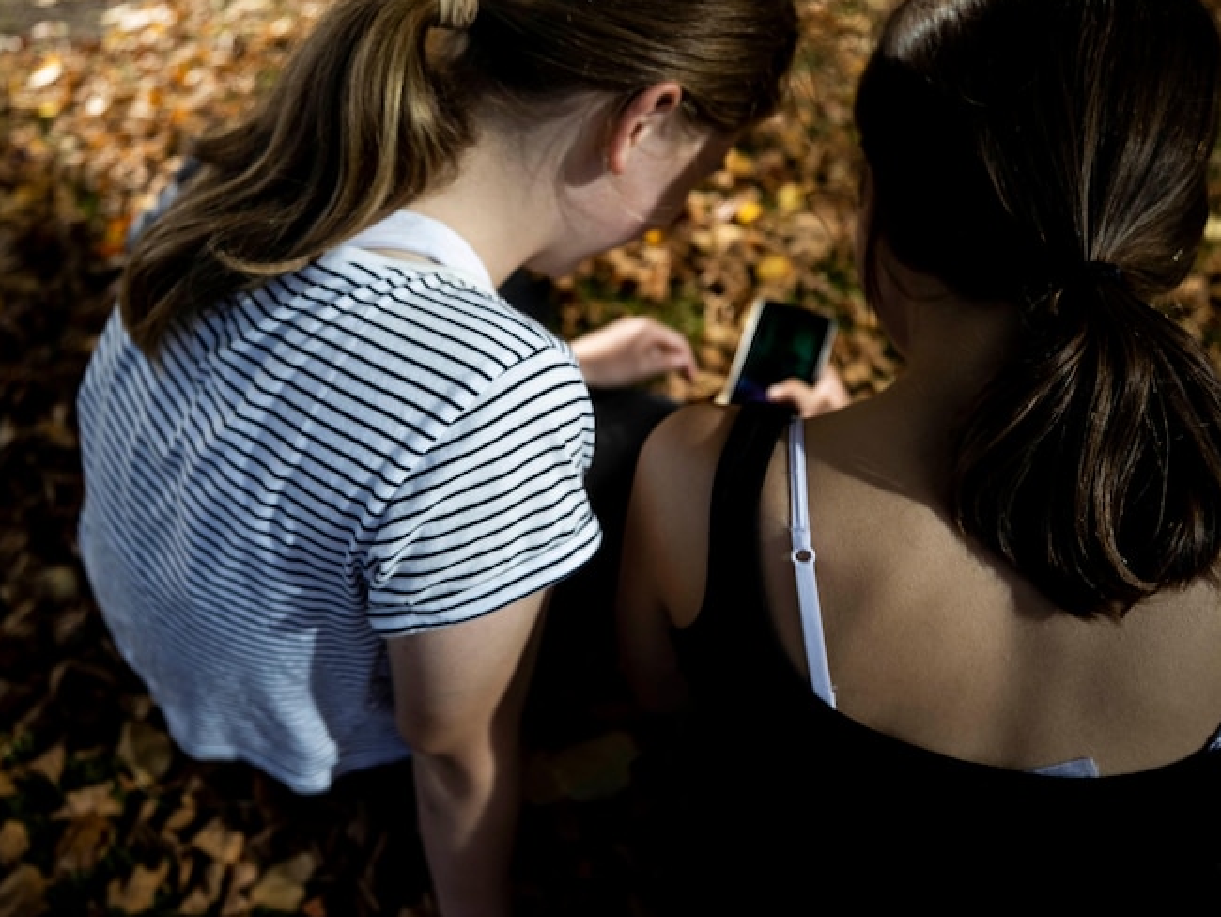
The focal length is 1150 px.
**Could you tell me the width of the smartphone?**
0.080 m

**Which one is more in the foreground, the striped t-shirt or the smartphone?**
The striped t-shirt

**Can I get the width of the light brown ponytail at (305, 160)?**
0.083 m

